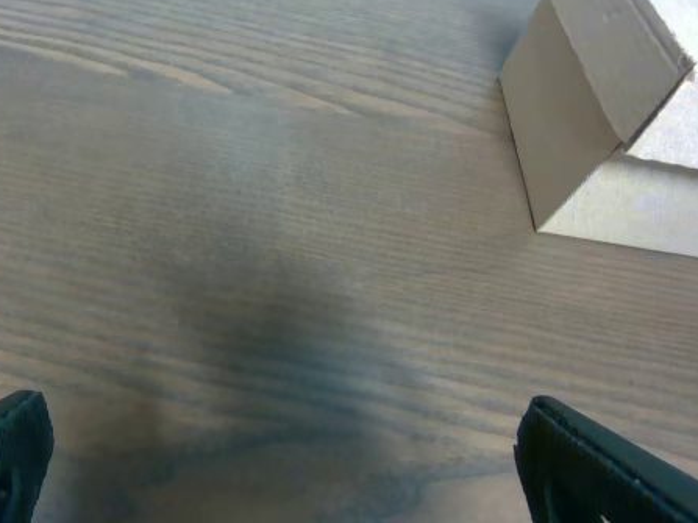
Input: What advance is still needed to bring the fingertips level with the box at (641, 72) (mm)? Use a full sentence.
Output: Counting only the direction the gripper points, the box at (641, 72) is ahead of the jaw tips by 139 millimeters.
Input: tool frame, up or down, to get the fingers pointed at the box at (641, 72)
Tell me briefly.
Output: Move the gripper up.
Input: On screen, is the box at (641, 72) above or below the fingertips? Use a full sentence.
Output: In the shot, the box at (641, 72) is above the fingertips.
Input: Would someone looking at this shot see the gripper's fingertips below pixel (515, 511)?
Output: No.
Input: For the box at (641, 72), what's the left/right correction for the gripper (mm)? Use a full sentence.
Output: Measured left/right from the fingertips, the box at (641, 72) sits 143 millimeters right.
